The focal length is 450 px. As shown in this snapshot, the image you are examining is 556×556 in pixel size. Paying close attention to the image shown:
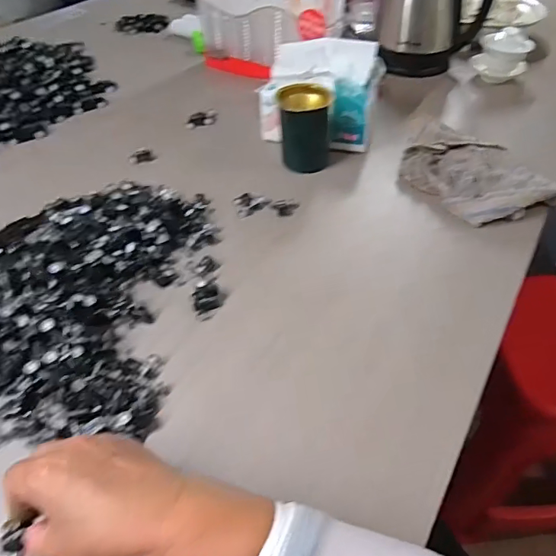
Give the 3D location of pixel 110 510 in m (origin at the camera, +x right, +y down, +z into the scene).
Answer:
(-0.097, 0.137, 0.283)

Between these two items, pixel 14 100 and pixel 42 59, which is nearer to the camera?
pixel 14 100

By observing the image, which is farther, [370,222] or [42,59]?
[42,59]

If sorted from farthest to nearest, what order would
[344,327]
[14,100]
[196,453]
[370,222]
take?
1. [14,100]
2. [370,222]
3. [344,327]
4. [196,453]

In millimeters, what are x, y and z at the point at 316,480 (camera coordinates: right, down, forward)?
(32, 159, 357)

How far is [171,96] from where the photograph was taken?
0.829 metres

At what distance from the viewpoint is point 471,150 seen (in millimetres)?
571

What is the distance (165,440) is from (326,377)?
14.7 cm

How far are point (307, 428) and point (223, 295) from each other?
173mm

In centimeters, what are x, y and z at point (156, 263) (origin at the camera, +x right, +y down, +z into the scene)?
(-13.3, -1.6, 52.0)

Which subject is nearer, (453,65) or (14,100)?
(14,100)

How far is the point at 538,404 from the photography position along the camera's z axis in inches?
26.40

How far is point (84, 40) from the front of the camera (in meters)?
0.996

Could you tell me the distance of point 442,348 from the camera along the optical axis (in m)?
0.431

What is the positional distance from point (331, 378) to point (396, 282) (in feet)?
0.470

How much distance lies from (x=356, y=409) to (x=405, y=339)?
0.303 feet

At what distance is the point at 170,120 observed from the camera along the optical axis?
0.793 m

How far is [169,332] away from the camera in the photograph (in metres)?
0.470

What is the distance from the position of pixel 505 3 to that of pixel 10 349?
104.0 centimetres

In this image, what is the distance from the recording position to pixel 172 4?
1.179 metres

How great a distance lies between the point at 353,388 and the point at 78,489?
225mm

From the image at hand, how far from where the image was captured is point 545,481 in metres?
1.016

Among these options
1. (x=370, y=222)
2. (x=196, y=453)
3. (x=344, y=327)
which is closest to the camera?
(x=196, y=453)
